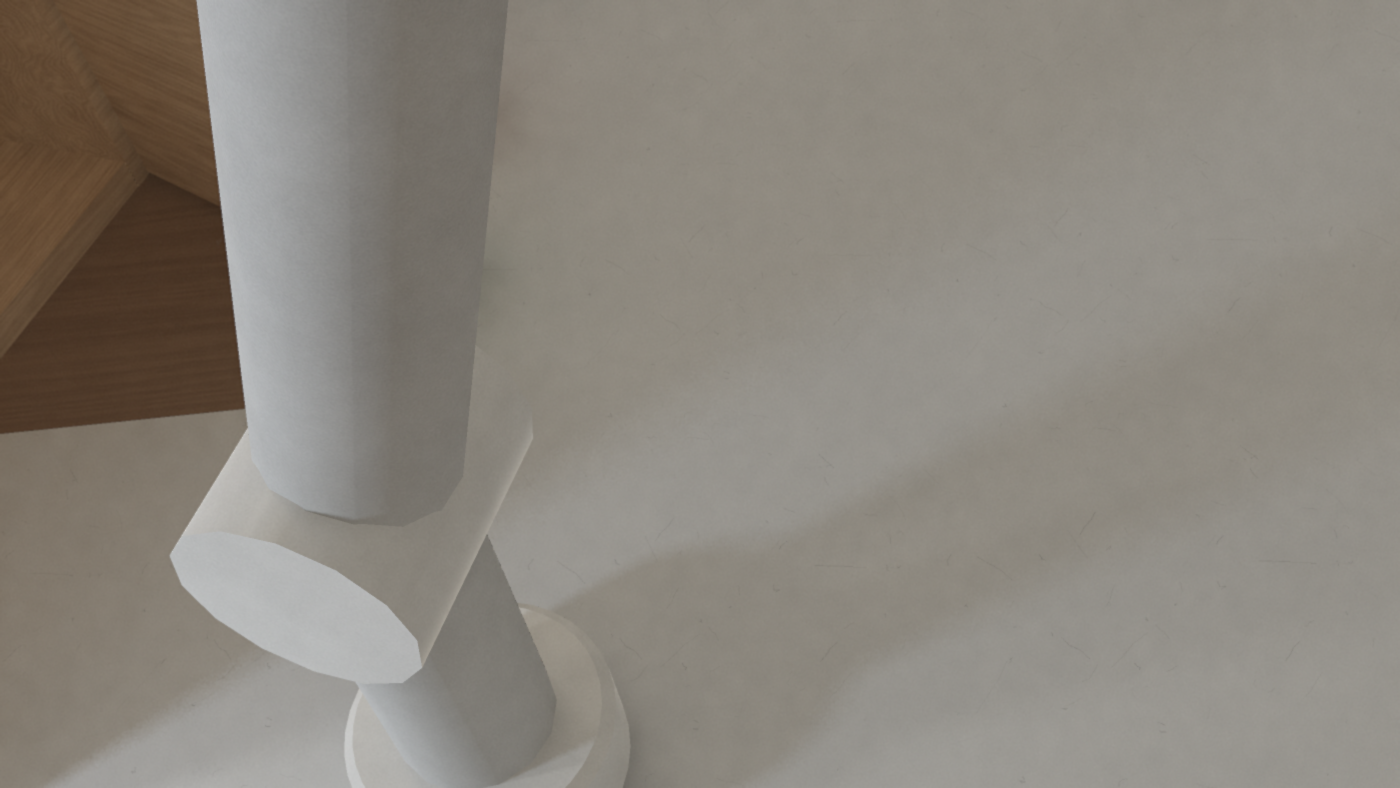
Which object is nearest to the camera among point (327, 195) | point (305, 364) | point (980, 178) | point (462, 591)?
point (327, 195)

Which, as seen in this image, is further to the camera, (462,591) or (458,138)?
(462,591)

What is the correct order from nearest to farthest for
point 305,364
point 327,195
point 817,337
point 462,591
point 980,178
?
point 327,195, point 305,364, point 462,591, point 817,337, point 980,178

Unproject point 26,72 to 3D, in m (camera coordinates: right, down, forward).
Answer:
(-0.308, -0.147, 0.741)

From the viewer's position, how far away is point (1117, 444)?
23.89 inches

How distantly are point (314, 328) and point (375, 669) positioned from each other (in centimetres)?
13.3

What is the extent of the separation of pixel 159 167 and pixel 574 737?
0.40 metres

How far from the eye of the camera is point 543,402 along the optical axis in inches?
25.98

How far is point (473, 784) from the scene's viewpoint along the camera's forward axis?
1.685 ft

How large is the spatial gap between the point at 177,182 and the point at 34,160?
0.242ft

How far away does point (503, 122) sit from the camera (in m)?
0.77

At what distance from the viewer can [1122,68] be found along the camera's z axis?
73.6cm

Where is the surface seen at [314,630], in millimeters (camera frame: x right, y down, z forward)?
(-100, 61, 420)

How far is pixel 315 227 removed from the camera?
0.30m

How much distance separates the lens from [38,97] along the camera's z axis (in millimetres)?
753

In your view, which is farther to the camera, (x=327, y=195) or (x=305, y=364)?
(x=305, y=364)

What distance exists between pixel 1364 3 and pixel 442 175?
0.58 metres

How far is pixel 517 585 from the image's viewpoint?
0.60m

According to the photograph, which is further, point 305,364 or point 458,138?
point 305,364

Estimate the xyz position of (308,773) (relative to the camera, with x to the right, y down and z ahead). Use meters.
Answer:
(-0.137, 0.133, 0.568)

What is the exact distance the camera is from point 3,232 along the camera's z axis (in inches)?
29.51

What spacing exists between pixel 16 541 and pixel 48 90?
0.22 meters

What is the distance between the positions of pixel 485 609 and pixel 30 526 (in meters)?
0.29
